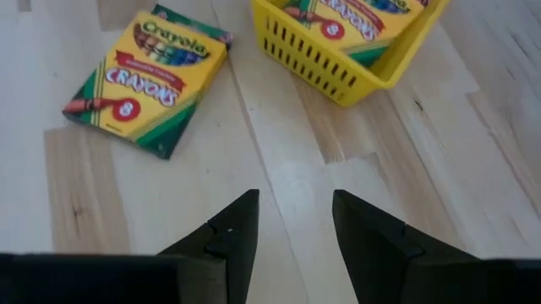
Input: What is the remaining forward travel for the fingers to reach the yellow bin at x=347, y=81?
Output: Roughly 9.5 centimetres.
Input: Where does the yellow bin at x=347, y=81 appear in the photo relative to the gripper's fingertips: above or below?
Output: The yellow bin at x=347, y=81 appears above the gripper's fingertips in the photo.
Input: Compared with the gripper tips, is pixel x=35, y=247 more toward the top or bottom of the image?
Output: Pixel x=35, y=247 is closer to the bottom edge than the gripper tips.
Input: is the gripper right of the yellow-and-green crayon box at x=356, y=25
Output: no
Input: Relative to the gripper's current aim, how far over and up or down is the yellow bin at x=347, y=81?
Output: Roughly 4.1 centimetres right and 3.6 centimetres up.
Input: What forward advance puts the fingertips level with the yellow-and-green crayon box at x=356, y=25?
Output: Something like 12.2 centimetres.
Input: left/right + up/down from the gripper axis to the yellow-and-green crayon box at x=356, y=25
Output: You'd move 5.1 centimetres right and 7.2 centimetres up.
